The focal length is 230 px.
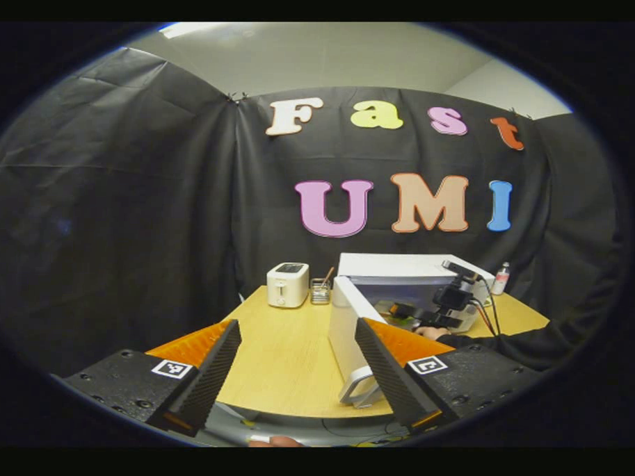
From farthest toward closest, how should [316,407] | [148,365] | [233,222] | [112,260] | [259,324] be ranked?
[233,222], [259,324], [112,260], [316,407], [148,365]

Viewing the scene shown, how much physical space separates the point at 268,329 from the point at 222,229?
1.662 feet

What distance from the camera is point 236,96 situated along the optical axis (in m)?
0.83

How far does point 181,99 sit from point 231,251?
772 millimetres

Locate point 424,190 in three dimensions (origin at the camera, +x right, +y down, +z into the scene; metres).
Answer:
(0.438, -0.216, 0.810)

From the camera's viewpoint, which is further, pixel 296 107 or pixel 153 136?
pixel 296 107

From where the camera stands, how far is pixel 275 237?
92.2cm

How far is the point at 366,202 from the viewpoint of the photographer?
849 millimetres

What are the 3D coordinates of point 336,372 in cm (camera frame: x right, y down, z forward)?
(5.2, 35.5, 42.7)

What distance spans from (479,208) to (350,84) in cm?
85.7

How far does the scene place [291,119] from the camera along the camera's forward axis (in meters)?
0.80

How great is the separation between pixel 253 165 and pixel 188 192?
1.008 ft

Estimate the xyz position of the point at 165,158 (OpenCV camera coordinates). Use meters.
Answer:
(-0.500, -0.311, 0.571)

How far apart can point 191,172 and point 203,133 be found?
0.20 metres

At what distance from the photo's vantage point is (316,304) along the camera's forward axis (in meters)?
0.82

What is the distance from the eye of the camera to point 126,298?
0.46m

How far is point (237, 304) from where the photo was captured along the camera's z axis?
0.97 m

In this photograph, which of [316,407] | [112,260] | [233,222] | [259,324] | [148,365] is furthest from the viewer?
[233,222]

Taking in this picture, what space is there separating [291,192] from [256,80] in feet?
2.39

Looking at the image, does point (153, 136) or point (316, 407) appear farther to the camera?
point (153, 136)

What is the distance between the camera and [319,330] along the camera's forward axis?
2.076ft

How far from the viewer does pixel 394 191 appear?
0.83m
